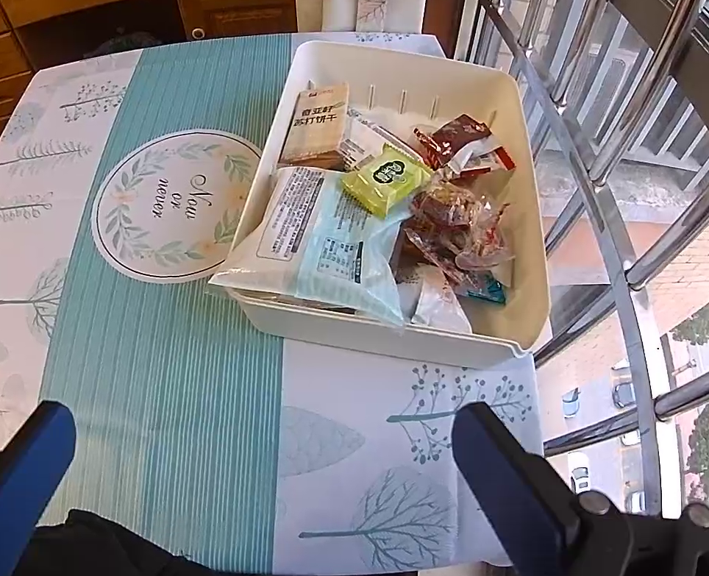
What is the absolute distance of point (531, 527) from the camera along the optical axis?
81mm

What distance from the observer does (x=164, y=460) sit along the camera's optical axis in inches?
12.92

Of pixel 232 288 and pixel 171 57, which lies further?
pixel 171 57

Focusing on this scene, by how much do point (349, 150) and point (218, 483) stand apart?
0.312 meters

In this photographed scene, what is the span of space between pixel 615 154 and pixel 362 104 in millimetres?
295

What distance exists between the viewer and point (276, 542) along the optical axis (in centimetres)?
31.1

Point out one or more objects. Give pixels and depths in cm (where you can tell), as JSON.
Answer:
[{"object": "snacks", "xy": [380, 207], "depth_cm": 33.4}, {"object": "snack tray", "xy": [379, 338], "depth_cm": 34.0}, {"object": "white bin", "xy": [529, 311], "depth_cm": 34.8}, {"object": "window bars", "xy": [686, 232]}]

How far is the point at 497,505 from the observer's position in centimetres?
9.5

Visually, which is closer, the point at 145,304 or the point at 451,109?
the point at 145,304

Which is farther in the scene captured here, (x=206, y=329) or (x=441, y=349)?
(x=206, y=329)

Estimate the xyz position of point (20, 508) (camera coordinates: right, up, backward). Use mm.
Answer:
(-72, -52, -71)

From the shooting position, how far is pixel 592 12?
35.0 centimetres

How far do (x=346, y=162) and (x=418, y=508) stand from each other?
303 millimetres

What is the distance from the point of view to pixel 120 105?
504mm

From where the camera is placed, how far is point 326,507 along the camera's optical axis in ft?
1.074

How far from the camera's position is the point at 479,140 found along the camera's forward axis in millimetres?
420

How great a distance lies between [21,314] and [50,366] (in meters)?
0.074

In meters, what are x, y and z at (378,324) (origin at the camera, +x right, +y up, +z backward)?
(0.017, -0.025, -0.309)
